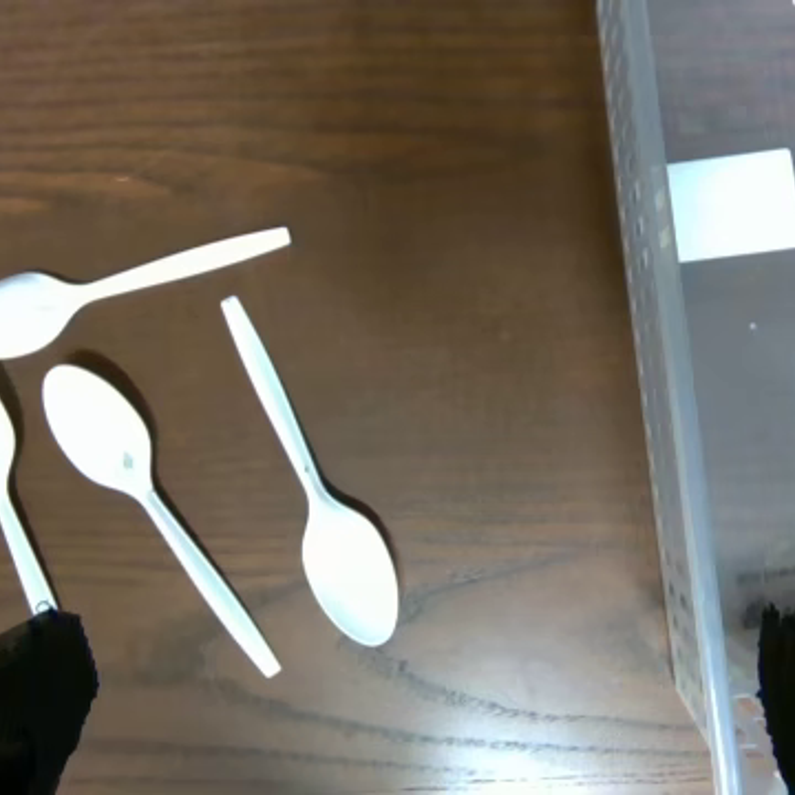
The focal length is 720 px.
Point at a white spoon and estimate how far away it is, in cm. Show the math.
Position in the image: (93, 420)
Edges: (50, 370), (262, 634)
Apparent span = √((262 - 50)² + (634 - 370)²) = 339 px
Actual span ≈ 15.4 cm
Distance = focal length × actual span / apparent span = 720 × 15.4 / 339 = 32.7 cm
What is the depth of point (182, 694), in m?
0.326
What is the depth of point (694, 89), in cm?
32.3
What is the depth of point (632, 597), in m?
0.316
